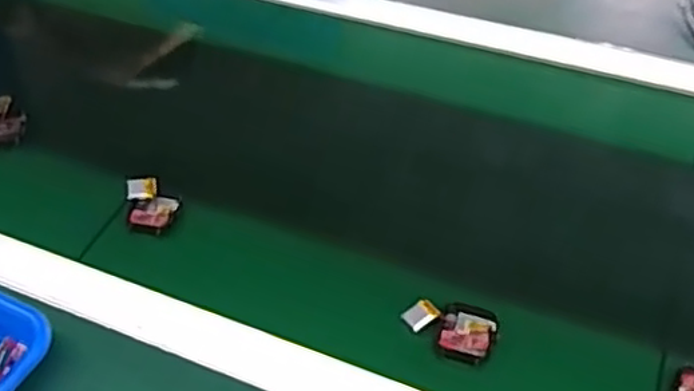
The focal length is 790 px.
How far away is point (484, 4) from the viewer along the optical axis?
2.393m

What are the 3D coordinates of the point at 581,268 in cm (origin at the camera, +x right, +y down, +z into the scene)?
(16.8, 5.6, 60.6)

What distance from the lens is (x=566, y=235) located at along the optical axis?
622 mm

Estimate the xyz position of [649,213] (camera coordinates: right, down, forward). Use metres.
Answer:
(0.216, 0.016, 0.612)

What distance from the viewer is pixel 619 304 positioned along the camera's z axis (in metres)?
0.586

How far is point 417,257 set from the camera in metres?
0.625

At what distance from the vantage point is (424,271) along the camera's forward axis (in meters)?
0.615

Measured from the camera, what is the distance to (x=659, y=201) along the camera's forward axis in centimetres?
61.5

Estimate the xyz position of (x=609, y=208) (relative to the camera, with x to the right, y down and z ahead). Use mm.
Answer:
(192, 13, 624)

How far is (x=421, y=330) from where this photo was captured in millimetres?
541

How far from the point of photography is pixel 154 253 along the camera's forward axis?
588 millimetres

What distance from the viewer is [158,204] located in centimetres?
60.6
